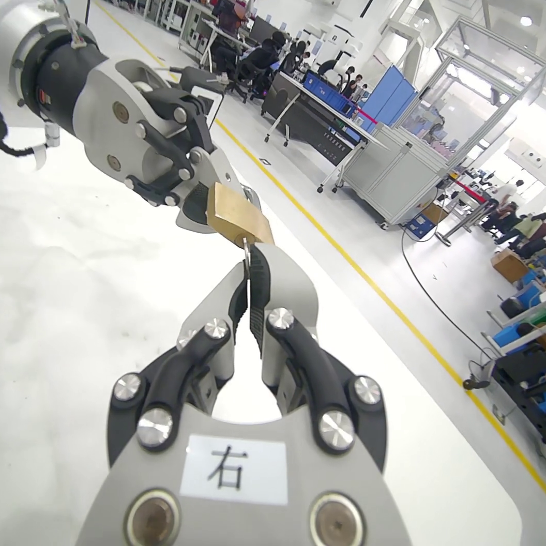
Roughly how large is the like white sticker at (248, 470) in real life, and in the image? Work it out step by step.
Actual size ~ 2.4 cm
Edges: (184, 465), (287, 474)
Size in the image = sqrt((287 - 184)**2 + (474 - 465)**2) = 103 px
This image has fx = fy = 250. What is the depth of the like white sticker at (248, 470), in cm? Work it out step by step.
Depth = focal length * actual size / size in the image = 250 * 2.4 / 103 = 5.8 cm
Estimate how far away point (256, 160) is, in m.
2.763
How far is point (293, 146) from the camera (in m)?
3.634
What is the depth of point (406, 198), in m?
2.837
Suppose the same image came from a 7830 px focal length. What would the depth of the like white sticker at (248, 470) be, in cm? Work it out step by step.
Depth = focal length * actual size / size in the image = 7830 * 2.4 / 103 = 182.4 cm
